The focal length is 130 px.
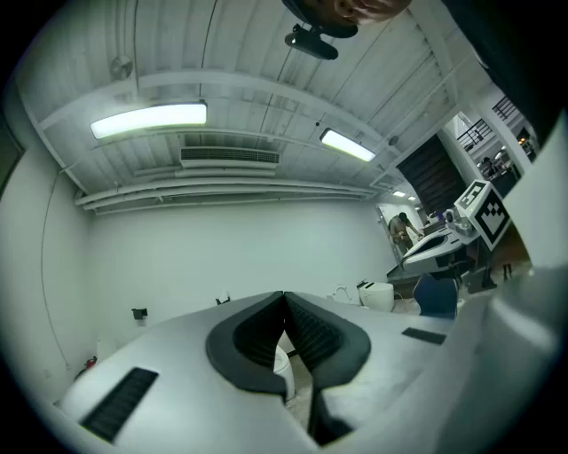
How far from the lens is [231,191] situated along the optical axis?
2008mm

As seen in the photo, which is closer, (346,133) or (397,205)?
(346,133)

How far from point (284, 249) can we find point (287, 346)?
148.4 cm

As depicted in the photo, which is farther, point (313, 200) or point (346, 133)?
point (313, 200)

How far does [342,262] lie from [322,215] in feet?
3.497

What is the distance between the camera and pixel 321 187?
2.624 m

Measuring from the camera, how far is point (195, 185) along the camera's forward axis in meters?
1.657

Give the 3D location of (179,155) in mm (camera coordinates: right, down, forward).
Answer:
(-1237, -853, 1230)

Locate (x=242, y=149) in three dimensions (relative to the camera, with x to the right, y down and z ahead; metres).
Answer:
(-0.538, -1.009, 1.538)

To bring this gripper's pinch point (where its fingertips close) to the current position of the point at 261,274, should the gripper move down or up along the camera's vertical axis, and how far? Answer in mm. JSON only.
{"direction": "down", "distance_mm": 629}

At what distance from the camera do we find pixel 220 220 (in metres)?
1.966

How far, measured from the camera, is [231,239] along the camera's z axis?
1.913 m

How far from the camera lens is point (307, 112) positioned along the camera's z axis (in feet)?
4.602

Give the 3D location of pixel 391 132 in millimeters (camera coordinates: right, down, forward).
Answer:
(1826, -1627, 1630)

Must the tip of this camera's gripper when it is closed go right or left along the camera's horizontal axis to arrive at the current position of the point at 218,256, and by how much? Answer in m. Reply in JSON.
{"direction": "left", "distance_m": 0.933}

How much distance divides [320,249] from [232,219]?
1644 millimetres

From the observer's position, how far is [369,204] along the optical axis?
13.015 feet

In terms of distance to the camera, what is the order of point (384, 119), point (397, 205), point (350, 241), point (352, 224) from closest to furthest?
point (384, 119) < point (350, 241) < point (352, 224) < point (397, 205)

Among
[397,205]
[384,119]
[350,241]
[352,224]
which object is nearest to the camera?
[384,119]

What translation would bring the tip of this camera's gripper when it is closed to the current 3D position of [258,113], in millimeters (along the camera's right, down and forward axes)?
(-316, -1418, 1180)

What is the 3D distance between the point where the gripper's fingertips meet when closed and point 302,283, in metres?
2.124

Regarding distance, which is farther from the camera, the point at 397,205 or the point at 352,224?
the point at 397,205

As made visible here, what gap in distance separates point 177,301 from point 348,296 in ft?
8.314

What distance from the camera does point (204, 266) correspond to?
5.333 ft

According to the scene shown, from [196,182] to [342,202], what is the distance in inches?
127.17

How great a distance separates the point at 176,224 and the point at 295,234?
1.944 meters

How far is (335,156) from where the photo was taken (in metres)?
2.308
